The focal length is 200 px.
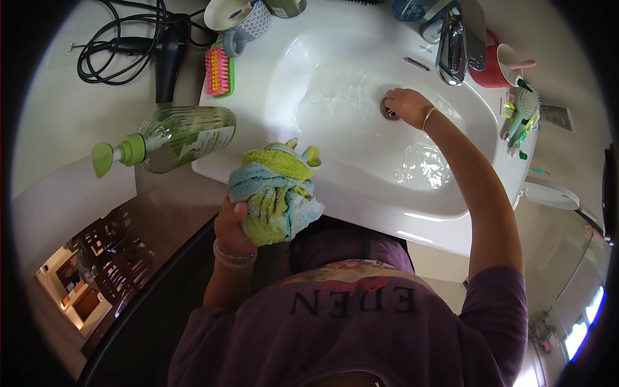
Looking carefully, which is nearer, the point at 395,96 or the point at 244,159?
the point at 244,159

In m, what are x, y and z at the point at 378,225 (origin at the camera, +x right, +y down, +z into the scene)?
(0.134, 0.068, 0.400)

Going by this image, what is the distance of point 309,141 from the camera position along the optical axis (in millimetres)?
444

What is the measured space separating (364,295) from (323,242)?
20.8 centimetres

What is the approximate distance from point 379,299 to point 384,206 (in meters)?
0.279

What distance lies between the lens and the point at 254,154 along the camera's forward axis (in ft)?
0.605

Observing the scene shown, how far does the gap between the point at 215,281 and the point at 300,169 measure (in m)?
0.233

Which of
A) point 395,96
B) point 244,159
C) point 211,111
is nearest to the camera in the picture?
point 244,159

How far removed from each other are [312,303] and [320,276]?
4.7cm

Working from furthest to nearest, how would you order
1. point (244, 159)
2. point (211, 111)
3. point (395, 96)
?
point (395, 96) > point (211, 111) > point (244, 159)

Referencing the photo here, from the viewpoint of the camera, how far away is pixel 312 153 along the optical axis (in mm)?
319

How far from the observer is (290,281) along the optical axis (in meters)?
0.222

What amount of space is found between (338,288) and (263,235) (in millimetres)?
103

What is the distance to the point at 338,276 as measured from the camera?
0.723ft

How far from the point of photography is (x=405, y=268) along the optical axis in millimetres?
356

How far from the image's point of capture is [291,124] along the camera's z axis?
0.402 metres

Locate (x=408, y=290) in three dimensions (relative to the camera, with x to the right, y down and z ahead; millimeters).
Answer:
(98, 101, 174)

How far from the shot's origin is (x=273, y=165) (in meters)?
0.188

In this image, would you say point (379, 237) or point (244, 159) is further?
point (379, 237)

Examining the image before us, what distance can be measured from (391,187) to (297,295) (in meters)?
0.346

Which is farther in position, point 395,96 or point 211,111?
point 395,96

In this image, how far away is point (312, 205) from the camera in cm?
27.0

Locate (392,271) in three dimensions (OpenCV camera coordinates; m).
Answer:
(0.092, 0.093, 0.212)
